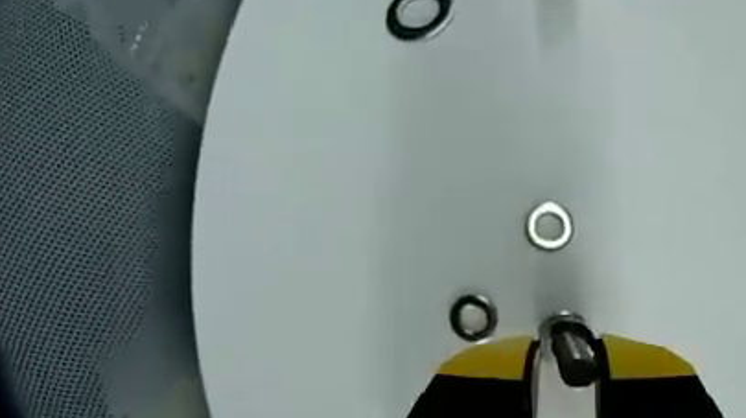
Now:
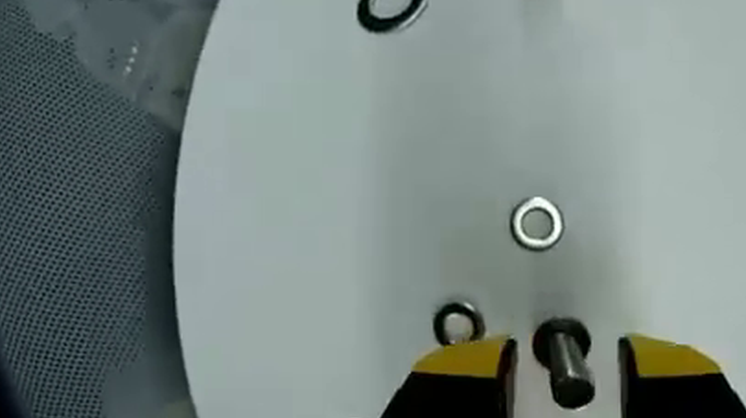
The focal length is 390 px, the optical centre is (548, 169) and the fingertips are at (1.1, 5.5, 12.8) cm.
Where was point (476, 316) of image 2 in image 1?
[490, 308]
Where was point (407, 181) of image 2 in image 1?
[429, 182]
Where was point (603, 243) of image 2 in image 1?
[607, 247]
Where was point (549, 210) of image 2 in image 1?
[560, 215]
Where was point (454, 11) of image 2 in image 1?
[478, 24]
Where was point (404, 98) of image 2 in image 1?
[428, 104]
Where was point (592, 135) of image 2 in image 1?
[601, 148]
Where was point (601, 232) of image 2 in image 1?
[606, 236]
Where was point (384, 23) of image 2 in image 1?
[411, 31]
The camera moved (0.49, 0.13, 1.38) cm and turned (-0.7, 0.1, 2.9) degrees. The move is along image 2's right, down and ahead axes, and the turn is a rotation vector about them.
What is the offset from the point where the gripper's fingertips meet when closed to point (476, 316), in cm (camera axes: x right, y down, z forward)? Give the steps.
Match in image 1: (490, 308)
Lens distortion: small
Without the rotation = (490, 308) rotated by (0.7, -0.1, -2.9) degrees = (497, 305)
Parallax in x = 497 - 476 = 21 px
Pixels from centre = 497 - 548 = -51 px
Depth = (focal length * move right - pixels from centre * move ahead) / parallax = (390 * 0.49 - (-51) * 1.38) / 21 = (191.1 - (-70.38)) / 21 = 261.48 / 21 = 12.5 cm
Right of the camera ≈ -2.4 cm
Down from the camera ≈ 5.0 cm
Offset = (right, down, depth) - fingertips = (-2.4, 5.0, 12.5) - (1.1, 5.5, 12.8) = (-3.5, -0.5, -0.3) cm
Would the fingertips close on that exact spot? maybe
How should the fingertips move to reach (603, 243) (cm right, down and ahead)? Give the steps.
Match in image 1: (607, 247)
Lens distortion: small
Without the rotation = (607, 247) rotated by (0.7, -0.1, -2.9) degrees = (610, 239)
Parallax in x = 610 - 603 = 7 px, too small to triangulate
Depth ≈ 13.9 cm
Right of the camera = (x - centre x) * depth / focal length = (603 - 548) * 13.9 / 390 = 2.0 cm
Down from the camera = (y - centre y) * depth / focal length = (243 - 169) * 13.9 / 390 = 2.6 cm
Offset = (right, down, depth) - fingertips = (2.0, 2.6, 13.9) - (1.1, 5.5, 12.8) = (0.9, -2.9, 1.1) cm
Would the fingertips close on that exact spot? no
